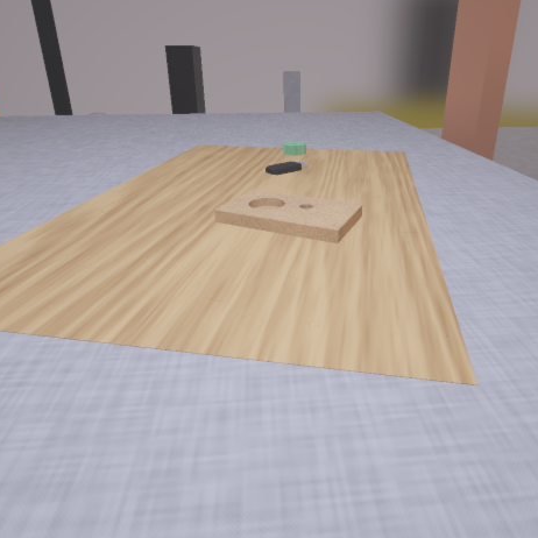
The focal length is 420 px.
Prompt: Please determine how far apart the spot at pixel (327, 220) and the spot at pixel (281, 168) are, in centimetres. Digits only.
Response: 16.9

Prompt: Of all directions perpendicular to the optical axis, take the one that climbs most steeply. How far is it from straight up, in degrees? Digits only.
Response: 28

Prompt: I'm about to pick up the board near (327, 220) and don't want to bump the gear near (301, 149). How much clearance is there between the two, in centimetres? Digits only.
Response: 18.4

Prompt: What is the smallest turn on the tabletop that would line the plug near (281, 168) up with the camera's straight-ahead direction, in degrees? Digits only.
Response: 55

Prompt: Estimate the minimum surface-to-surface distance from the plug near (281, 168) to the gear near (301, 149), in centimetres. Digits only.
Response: 5.6

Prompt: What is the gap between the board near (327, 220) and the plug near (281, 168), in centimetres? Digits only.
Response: 8.4

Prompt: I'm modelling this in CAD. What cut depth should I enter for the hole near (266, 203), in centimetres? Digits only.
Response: 0.7

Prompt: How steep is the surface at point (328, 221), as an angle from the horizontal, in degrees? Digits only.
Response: 1

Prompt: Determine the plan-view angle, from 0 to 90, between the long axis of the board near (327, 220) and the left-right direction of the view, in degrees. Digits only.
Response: 28

